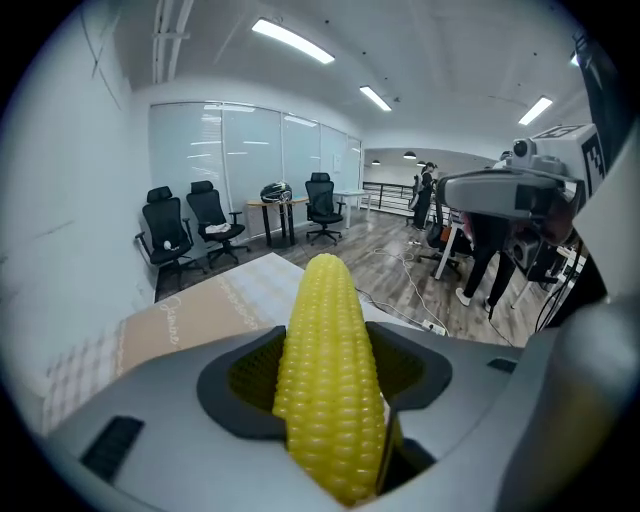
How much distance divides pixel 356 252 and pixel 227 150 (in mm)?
2520

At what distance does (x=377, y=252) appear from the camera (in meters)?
2.223

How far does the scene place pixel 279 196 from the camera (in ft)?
6.167

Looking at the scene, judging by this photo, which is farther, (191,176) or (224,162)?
(224,162)

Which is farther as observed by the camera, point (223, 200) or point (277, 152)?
point (277, 152)

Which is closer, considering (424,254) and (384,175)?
(424,254)

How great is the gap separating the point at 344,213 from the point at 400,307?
3.273 metres

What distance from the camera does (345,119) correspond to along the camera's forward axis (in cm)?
334.3

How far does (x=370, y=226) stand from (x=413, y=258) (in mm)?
1553

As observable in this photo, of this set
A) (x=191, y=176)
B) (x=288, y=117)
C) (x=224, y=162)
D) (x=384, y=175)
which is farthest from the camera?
(x=384, y=175)

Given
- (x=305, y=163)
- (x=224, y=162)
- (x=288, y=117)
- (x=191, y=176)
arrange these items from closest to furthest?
(x=191, y=176), (x=224, y=162), (x=288, y=117), (x=305, y=163)

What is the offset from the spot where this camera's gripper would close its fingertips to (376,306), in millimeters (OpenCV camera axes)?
(479, 432, 1163)

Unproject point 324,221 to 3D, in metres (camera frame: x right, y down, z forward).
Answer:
(0.034, -0.482, 2.304)

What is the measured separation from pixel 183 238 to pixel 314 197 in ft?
6.671

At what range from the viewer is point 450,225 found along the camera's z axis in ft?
4.673

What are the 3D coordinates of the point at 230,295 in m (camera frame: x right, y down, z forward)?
(-0.230, 0.108, 0.339)

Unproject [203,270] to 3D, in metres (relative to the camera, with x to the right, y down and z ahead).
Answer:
(-1.525, 0.231, 1.645)

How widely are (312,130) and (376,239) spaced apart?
2.710 m

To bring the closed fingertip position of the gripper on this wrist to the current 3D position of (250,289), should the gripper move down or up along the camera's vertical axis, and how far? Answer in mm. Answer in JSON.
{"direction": "down", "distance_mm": 42}

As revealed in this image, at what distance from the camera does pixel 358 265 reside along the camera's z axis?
1.896 meters

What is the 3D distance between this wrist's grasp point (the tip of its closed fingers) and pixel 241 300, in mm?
300

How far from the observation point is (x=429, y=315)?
43.84 inches

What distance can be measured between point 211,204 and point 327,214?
5.925ft

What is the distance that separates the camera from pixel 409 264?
1.891 meters

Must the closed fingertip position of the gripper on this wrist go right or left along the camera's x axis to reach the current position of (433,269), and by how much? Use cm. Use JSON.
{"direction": "right", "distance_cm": 147.9}

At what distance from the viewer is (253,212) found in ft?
8.289

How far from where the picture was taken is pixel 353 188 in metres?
4.623
